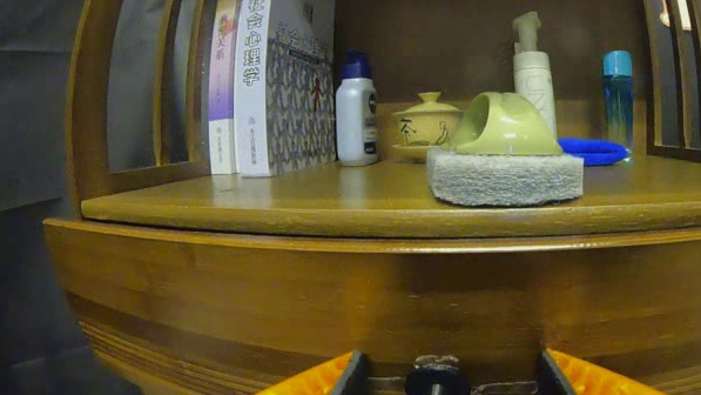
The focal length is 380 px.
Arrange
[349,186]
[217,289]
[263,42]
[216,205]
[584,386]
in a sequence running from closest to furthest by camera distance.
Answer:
[584,386]
[217,289]
[216,205]
[349,186]
[263,42]

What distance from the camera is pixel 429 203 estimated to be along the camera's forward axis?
7.06 inches

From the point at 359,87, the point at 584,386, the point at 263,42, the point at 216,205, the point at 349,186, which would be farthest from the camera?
the point at 359,87

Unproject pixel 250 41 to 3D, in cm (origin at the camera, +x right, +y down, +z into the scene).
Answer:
(-10.3, -16.5, 33.2)

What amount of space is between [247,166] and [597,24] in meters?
0.49

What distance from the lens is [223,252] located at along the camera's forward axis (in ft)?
0.56

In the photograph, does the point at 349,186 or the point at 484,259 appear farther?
the point at 349,186

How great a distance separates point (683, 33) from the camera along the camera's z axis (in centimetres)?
27.4

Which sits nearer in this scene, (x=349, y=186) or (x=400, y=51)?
(x=349, y=186)

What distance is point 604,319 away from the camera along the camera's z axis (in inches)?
4.94

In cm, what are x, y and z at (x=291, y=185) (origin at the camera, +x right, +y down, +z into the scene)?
(-4.3, -1.0, 27.7)

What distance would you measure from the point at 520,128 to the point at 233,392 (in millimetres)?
220

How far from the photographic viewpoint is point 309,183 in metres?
0.28

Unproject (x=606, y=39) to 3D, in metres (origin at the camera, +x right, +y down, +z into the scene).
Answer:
(0.336, -0.257, 0.400)

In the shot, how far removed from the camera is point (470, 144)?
17.7 centimetres

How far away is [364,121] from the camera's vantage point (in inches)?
15.58

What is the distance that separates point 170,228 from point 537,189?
193 mm

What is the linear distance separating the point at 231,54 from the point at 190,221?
26.2 cm

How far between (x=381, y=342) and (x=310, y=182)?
0.16m

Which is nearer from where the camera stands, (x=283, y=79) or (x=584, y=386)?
(x=584, y=386)

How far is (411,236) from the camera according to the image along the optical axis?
16.2 cm

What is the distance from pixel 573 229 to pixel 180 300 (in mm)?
195

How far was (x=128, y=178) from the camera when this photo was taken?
30.1cm
